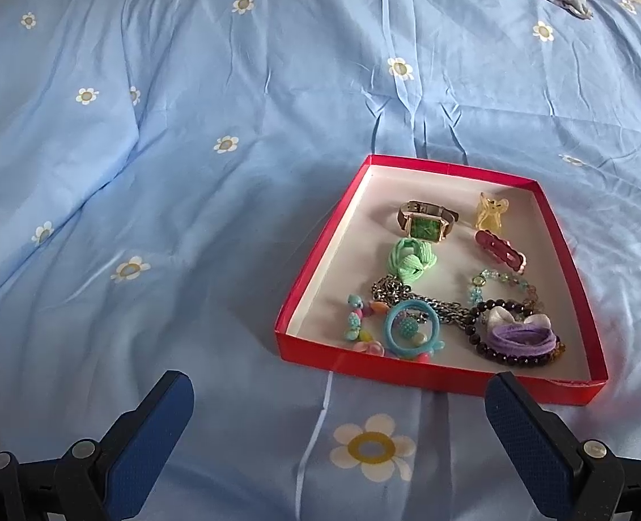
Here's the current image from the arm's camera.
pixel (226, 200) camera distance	17 in
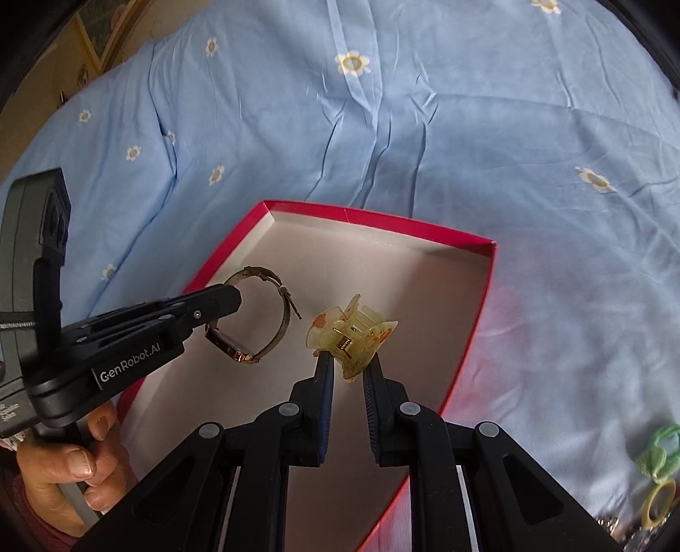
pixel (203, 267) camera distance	8 in
